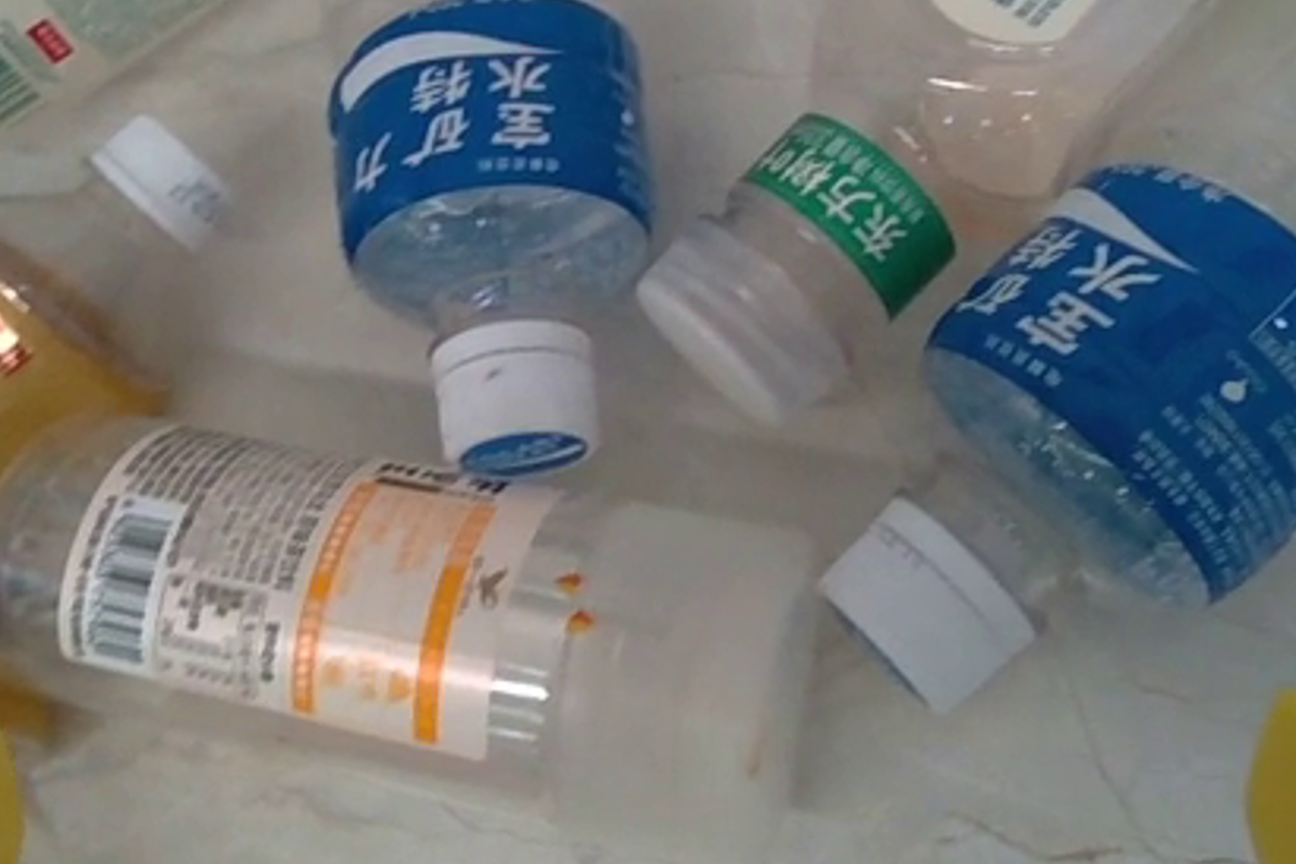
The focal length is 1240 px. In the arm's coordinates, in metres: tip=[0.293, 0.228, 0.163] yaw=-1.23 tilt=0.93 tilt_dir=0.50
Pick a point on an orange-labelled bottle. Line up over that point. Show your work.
Orange-labelled bottle: pixel (370, 607)
Going straight down, the gripper lands at: (783, 834)
Offset right in the image ≈ -0.063 m
Offset up in the image ≈ 0.035 m
Image right, in the arm's axes = (cos(yaw), sin(yaw)) = (cos(-1.23), sin(-1.23)) = (0.334, -0.942)
Image up, in the arm's axes = (-sin(yaw), cos(yaw)) = (0.942, 0.334)
Move = offset right × image right + offset up × image up = -0.063 × (0.334, -0.942) + 0.035 × (0.942, 0.334) = (0.012, 0.071) m
Target = tip + move = (0.293, 0.228) + (0.012, 0.071) = (0.305, 0.299) m
Length of the move = √(0.012² + 0.071²) = 0.072 m
Already lined up (within 0.02 m)? 0.072 ≥ 0.02, so no
